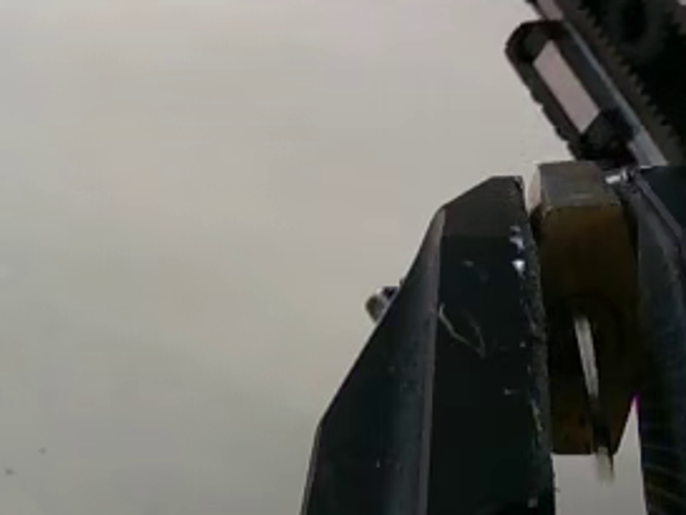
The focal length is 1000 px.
Question: What depth would a depth sensor at the camera report for the point at <403, 352> (cm)?
Answer: 7.3 cm

Question: What depth would a depth sensor at the camera report for the point at <644, 46> (cm)?
Answer: 16.5 cm

Question: What depth would a depth sensor at the camera report for the point at <518, 330> (cm)?
Answer: 7.0 cm

Question: What depth would a depth sensor at the camera report for the point at <471, 435> (cm)?
Answer: 6.4 cm

Question: What depth would a depth sensor at the camera report for the point at <606, 71> (cm)?
Answer: 17.1 cm

Question: What depth would a depth sensor at the camera report for the point at <503, 453> (cm)?
Answer: 6.3 cm

Question: depth of the point at <626, 229>
Report lengths in cm.
Answer: 9.1 cm

